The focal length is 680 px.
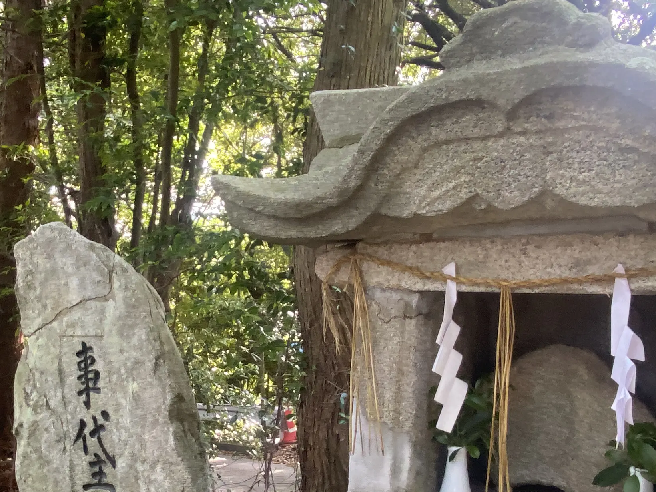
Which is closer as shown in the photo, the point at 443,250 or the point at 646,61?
the point at 646,61

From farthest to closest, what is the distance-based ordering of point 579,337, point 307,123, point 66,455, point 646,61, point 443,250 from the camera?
point 307,123 > point 66,455 > point 579,337 > point 443,250 > point 646,61

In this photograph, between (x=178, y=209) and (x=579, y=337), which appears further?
(x=178, y=209)

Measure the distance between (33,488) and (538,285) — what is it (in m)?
2.80

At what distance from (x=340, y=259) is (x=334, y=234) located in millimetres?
220

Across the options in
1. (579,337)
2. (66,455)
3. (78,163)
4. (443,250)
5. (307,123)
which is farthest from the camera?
(78,163)

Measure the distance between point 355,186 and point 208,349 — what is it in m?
4.10

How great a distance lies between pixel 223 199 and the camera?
2.21 meters

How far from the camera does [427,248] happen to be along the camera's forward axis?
222 cm

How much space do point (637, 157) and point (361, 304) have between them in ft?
2.91

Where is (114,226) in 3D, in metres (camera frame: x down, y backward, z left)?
(-0.14, -5.46, 1.77)

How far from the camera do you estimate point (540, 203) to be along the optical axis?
191 cm

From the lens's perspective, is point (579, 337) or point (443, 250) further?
point (579, 337)

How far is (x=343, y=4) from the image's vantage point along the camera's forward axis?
178 inches

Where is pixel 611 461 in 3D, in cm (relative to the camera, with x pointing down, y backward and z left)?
(74, -233, -93)

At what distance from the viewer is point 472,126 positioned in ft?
6.31

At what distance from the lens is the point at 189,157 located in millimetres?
4959

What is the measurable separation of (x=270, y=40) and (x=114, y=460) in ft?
11.0

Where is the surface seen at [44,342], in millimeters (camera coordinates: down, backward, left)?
(514, -3418, 1521)

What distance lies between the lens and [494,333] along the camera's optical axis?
282 cm

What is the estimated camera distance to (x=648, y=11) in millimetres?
8615

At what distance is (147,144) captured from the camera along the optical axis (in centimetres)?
529

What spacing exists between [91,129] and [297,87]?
5.32 feet
